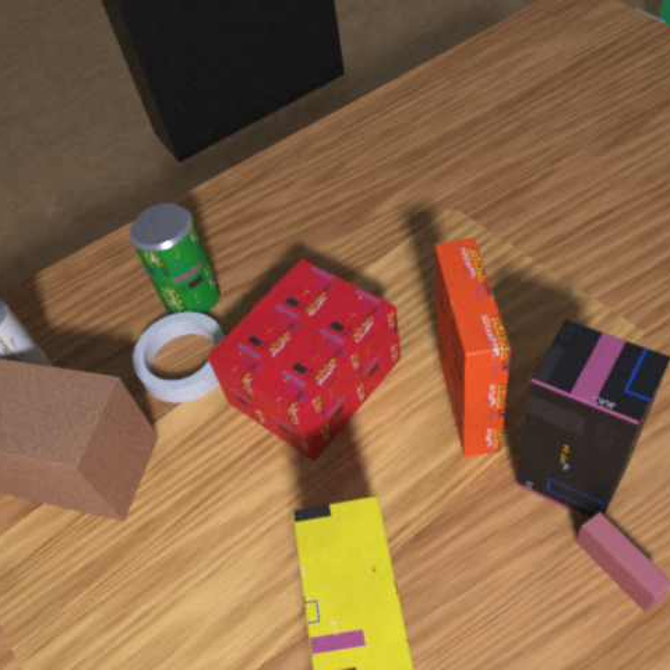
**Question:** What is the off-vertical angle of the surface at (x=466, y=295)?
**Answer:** 90 deg

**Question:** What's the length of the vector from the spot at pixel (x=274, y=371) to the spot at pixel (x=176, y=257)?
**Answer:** 6.7 inches

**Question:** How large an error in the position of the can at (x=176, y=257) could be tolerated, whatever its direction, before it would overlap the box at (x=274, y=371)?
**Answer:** 3.8 inches

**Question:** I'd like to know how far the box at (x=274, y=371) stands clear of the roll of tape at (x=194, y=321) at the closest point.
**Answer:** 1.0 inches

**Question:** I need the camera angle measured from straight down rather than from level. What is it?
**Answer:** 37 deg

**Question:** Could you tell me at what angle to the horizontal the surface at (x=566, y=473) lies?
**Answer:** 90 deg

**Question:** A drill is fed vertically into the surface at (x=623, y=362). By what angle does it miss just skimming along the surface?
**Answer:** 90 deg

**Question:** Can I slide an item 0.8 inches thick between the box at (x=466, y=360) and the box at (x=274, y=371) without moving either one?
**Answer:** yes

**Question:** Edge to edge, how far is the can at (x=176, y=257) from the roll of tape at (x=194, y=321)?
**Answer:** 0.2 inches

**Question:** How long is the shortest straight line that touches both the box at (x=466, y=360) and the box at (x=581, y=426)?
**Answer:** 1.0 inches

